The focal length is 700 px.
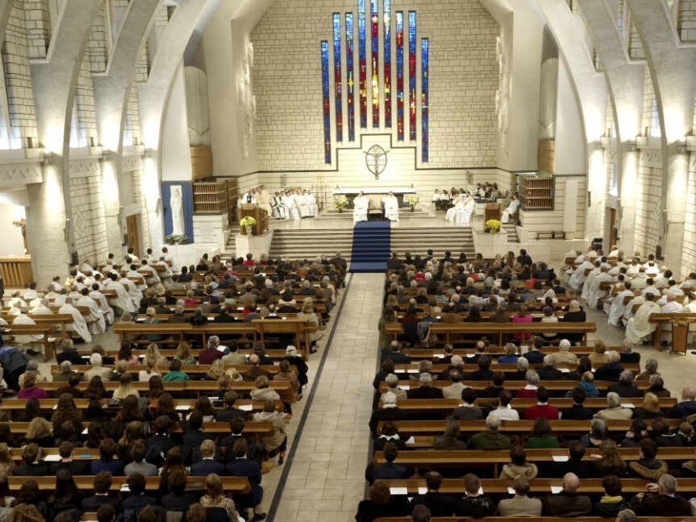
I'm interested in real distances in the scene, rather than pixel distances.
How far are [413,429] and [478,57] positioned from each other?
2609 centimetres

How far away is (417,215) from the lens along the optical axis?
28052 millimetres

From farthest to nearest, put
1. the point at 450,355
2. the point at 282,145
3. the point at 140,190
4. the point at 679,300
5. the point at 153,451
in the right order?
the point at 282,145
the point at 140,190
the point at 679,300
the point at 450,355
the point at 153,451

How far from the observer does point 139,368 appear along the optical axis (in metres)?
10.3

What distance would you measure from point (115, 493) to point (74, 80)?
13.1 metres

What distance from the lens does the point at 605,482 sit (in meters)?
5.76

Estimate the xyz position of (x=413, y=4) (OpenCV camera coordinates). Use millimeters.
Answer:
(2871, -11178, 31050)

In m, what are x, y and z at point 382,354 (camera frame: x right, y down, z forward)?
(0.61, 1.65, 12.31)

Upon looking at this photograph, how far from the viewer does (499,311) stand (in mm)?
12287

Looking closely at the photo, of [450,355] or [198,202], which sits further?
[198,202]

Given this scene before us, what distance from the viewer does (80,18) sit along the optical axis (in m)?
16.7

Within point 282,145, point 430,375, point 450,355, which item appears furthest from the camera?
point 282,145

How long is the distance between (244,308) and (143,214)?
37.2ft

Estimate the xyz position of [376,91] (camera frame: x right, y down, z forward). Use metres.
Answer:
(1.31, -7.65, 32.15)

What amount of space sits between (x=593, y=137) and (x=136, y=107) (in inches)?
598

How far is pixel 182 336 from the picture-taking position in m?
12.7

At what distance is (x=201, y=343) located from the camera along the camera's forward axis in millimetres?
13269

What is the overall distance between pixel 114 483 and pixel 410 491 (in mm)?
2788

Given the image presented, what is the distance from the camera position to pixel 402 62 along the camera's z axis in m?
31.7

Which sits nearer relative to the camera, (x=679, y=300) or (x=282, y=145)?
(x=679, y=300)

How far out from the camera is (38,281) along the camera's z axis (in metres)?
17.9

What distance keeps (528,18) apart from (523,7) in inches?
18.5
